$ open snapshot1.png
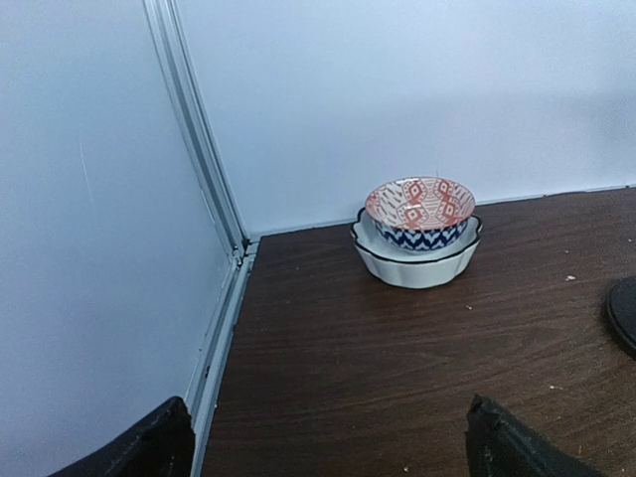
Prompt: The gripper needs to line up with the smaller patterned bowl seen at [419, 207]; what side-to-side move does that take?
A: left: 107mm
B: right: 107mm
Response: B

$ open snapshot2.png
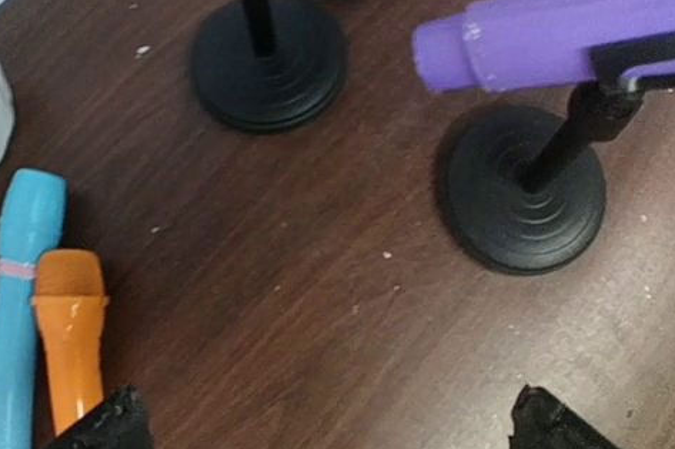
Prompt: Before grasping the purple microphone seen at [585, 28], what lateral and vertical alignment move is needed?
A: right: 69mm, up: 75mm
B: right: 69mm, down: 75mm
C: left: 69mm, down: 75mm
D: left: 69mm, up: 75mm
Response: A

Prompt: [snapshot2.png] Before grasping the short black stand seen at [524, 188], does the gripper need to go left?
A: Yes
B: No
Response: B

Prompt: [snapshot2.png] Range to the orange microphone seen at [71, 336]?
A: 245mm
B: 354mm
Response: A

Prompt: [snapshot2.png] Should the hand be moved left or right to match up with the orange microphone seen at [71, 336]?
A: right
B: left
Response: B

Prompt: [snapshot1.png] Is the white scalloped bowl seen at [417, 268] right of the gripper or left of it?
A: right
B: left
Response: A

